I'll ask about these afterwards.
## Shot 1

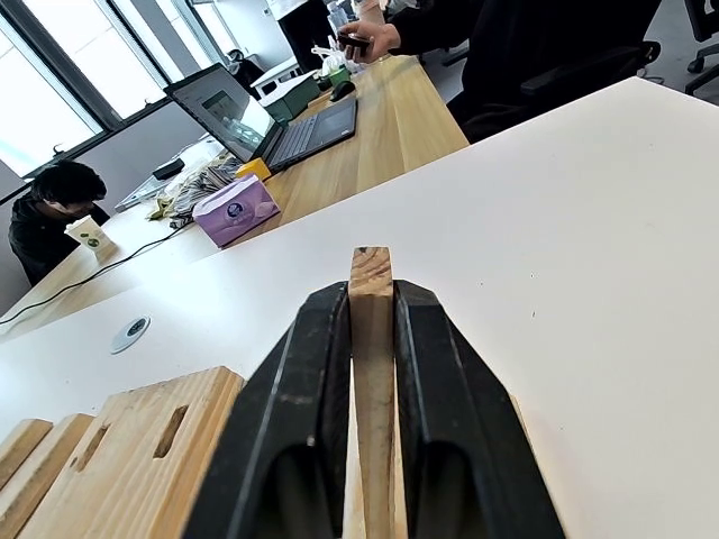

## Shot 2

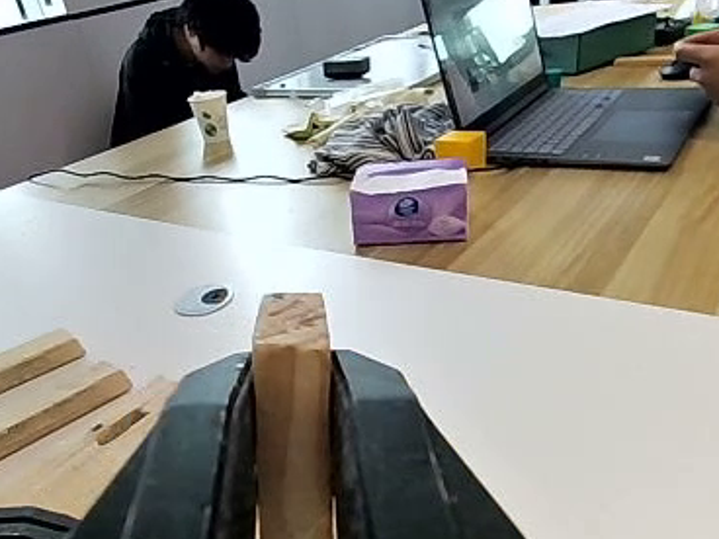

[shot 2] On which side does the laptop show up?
Right
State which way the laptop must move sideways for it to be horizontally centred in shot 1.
Right
